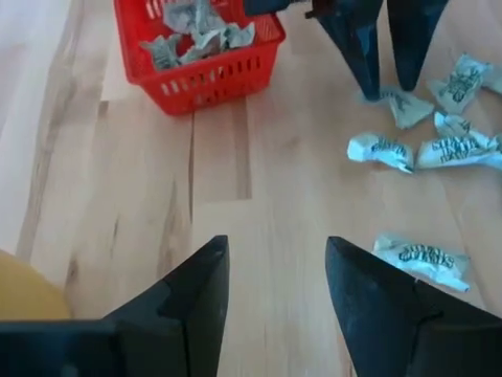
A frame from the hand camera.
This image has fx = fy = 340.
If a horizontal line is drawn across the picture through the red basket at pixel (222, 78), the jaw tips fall below it.
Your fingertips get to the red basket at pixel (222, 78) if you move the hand 3 cm to the left, 5 cm up and 17 cm forward.
